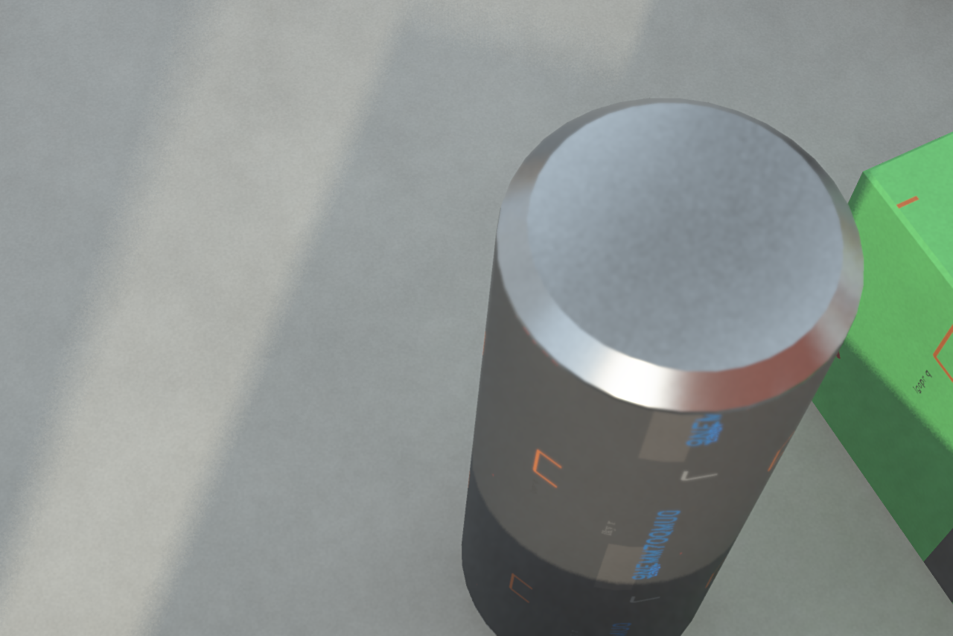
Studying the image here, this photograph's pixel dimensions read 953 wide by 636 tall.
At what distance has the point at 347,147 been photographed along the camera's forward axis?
1.259 feet

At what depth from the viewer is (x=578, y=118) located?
9.03 inches

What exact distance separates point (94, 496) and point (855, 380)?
168 mm

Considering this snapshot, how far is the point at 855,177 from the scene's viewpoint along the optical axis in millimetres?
387

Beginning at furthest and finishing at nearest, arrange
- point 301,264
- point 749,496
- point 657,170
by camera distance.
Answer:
point 301,264 > point 749,496 > point 657,170

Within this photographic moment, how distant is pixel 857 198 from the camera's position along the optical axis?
301mm

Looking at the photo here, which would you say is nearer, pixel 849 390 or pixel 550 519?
pixel 550 519

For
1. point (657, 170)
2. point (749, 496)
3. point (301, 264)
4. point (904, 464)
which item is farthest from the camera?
point (301, 264)

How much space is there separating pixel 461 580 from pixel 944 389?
10.8 cm

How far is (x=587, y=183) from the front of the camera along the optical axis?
8.64 inches

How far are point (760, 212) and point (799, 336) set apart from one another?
20mm

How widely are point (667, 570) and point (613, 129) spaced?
0.082 metres

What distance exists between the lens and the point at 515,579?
11.23 inches

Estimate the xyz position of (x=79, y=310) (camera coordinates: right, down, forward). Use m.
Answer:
(-0.093, -0.002, 0.357)

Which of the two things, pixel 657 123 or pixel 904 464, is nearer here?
pixel 657 123

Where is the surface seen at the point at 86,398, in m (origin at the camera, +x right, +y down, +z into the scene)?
(-0.088, 0.018, 0.347)

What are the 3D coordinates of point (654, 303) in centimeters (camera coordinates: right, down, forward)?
(2.4, -0.2, 21.0)

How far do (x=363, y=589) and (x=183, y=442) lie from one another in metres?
0.053

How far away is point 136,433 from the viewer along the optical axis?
1.125 ft

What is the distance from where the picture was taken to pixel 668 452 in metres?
0.219

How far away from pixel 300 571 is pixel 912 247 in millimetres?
144

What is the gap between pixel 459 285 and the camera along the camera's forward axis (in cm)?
36.6

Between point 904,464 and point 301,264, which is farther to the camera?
point 301,264
